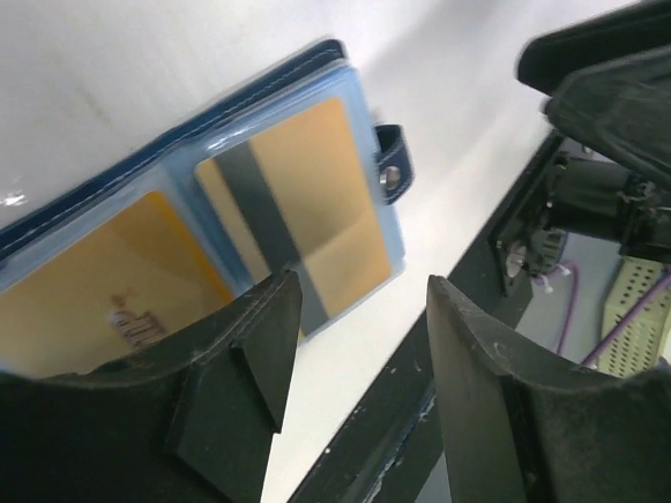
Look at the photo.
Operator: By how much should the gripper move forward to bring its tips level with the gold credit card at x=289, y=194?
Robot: approx. 2.8 cm
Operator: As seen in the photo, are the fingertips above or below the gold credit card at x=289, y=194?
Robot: below
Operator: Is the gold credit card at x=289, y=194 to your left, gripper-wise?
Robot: yep
